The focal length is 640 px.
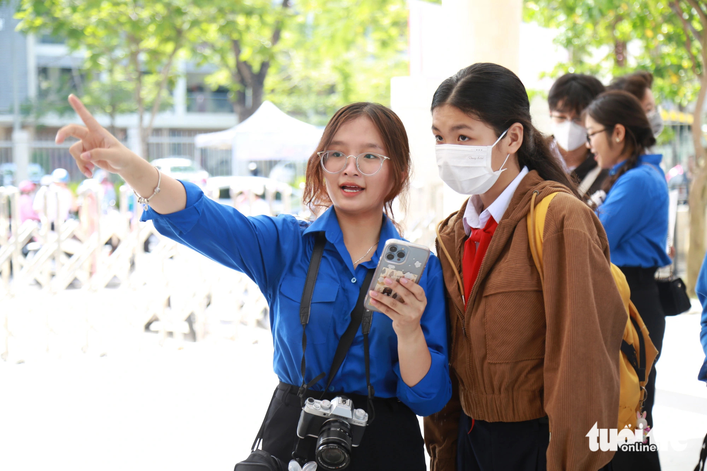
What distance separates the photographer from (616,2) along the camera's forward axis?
735cm

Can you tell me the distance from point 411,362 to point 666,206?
1904 mm

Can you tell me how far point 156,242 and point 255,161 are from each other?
8.75 meters

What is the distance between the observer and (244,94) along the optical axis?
20797 millimetres

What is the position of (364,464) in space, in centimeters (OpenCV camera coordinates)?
(3, 63, 178)

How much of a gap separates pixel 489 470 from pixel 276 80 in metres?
19.7

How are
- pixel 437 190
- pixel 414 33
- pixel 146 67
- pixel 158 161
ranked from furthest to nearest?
pixel 158 161 → pixel 146 67 → pixel 437 190 → pixel 414 33

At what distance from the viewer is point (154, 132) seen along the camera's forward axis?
29828mm

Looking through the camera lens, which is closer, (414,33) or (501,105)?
(501,105)

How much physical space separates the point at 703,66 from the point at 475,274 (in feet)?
23.3

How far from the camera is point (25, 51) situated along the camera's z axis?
80.9 ft

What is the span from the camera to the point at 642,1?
25.7 ft

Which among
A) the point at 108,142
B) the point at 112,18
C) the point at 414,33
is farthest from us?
the point at 112,18

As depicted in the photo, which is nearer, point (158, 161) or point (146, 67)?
point (146, 67)

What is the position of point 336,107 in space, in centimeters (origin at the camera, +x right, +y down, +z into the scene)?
(-60, -456, 2289)

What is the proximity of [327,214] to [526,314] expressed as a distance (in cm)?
64

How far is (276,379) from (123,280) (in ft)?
7.37

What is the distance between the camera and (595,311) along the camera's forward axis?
5.10 ft

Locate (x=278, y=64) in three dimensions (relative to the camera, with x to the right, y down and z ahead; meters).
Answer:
(-2.11, -4.80, 18.11)

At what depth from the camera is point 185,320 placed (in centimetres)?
703

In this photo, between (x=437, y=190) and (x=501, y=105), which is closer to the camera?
(x=501, y=105)

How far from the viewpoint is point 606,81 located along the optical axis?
10523 millimetres

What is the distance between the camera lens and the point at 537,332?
1.68 metres
